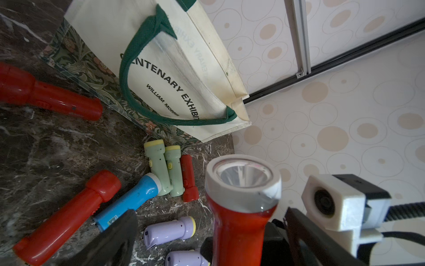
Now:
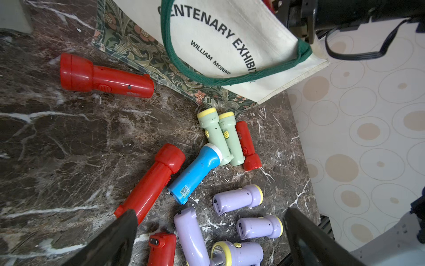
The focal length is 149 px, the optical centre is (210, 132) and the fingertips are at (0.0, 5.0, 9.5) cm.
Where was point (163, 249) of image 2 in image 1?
out of view
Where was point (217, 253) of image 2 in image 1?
out of view
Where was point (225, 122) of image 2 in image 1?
[170, 154]
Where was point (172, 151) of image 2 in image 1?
[107, 178]
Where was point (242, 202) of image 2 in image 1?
[174, 235]
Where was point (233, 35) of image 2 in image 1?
[182, 90]
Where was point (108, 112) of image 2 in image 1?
[39, 129]
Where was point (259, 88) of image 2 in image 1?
[203, 130]
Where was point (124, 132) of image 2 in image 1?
[55, 152]
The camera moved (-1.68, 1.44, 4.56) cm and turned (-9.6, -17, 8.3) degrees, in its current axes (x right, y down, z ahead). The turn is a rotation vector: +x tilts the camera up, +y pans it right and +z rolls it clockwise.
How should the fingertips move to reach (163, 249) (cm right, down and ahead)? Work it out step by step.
In image 1: out of view, so can't triangulate
Estimated depth ≈ 21.2 cm
Right of the camera ≈ -6.7 cm
Down from the camera ≈ 15.5 cm
Offset = (right, down, depth) - fingertips = (-6.7, 15.5, 21.2) - (0.0, 5.0, 9.5) = (-6.7, 10.5, 11.7) cm
Between the fingers? no
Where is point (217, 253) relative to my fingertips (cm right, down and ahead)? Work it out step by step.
In image 1: out of view, so can't triangulate
Estimated depth ≈ 27.1 cm
Right of the camera ≈ 1.3 cm
Down from the camera ≈ 20.5 cm
Offset = (right, down, depth) - fingertips = (1.3, 20.5, 27.1) - (0.0, 5.0, 9.5) = (1.3, 15.5, 17.6) cm
Between the fingers? no
